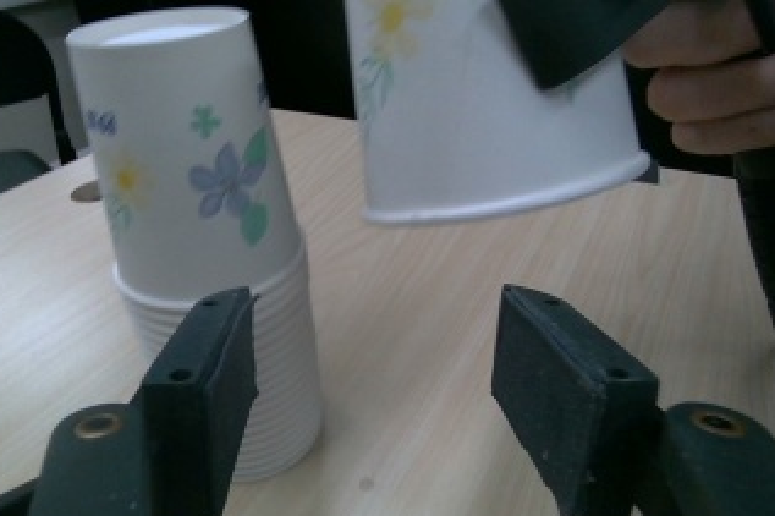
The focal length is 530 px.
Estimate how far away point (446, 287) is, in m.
0.341
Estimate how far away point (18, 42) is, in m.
0.866
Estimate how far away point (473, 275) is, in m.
0.350
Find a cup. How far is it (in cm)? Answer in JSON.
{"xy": [172, 91], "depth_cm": 14.6}
